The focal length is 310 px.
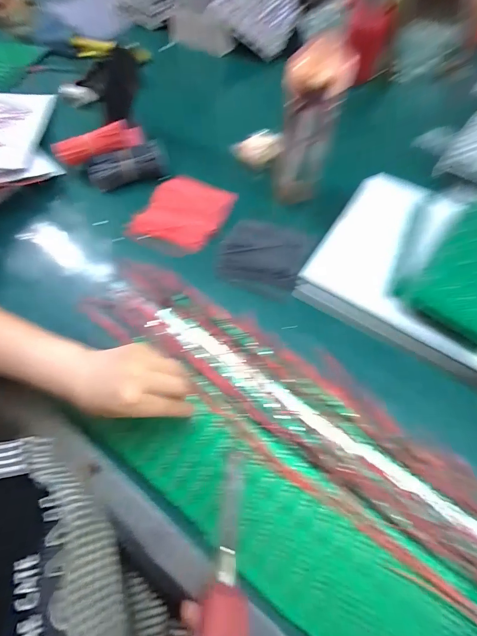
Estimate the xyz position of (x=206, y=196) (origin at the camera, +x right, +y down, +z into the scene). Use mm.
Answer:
(-54, -207, 497)

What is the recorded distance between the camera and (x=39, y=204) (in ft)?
1.60

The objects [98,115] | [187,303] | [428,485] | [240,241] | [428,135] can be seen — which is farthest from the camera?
[98,115]

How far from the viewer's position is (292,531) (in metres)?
0.31

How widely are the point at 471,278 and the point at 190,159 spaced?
0.45 m

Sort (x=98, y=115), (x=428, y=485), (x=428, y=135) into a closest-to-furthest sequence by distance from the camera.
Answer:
(x=428, y=485), (x=428, y=135), (x=98, y=115)

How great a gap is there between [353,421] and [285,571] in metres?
0.15

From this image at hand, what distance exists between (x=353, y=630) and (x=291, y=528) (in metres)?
0.08

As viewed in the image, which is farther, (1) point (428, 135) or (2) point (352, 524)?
(1) point (428, 135)

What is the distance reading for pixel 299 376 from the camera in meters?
0.37

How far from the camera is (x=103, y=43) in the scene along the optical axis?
0.66 meters

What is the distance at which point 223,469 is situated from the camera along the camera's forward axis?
1.101 feet

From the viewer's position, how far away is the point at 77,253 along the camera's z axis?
46.1 cm

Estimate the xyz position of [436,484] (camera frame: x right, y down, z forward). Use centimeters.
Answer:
(19.6, 16.3, 32.8)

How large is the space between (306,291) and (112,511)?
32.7cm

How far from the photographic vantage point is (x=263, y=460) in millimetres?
338

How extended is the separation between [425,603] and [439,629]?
0.02 m

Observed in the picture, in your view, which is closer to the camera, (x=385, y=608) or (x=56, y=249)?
(x=385, y=608)

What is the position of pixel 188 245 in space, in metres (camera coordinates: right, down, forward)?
(-0.077, -0.114, 0.461)

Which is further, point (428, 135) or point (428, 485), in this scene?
point (428, 135)

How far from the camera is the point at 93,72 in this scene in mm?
639

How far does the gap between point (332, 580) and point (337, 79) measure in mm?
505

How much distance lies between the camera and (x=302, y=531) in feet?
1.03
